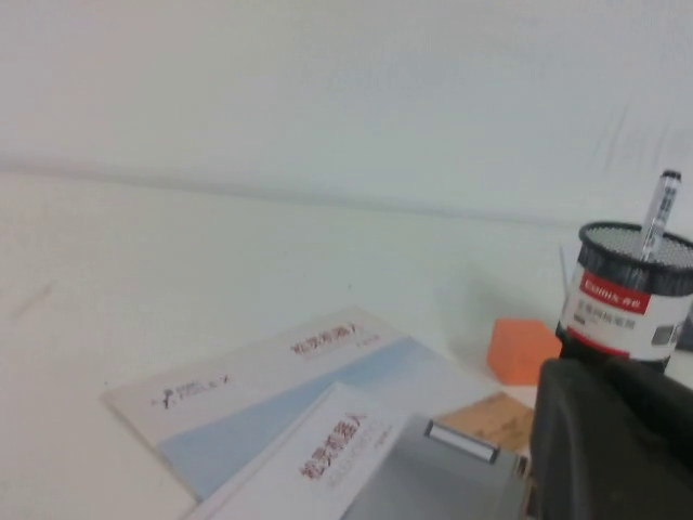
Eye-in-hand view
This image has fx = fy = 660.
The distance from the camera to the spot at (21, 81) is 0.783 meters.
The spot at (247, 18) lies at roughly 0.757 meters from the camera.
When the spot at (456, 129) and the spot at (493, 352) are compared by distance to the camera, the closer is the spot at (493, 352).
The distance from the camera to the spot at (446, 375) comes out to 0.489 meters.
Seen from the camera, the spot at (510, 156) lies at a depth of 0.842 meters.
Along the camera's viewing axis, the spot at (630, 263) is 0.458 meters out.
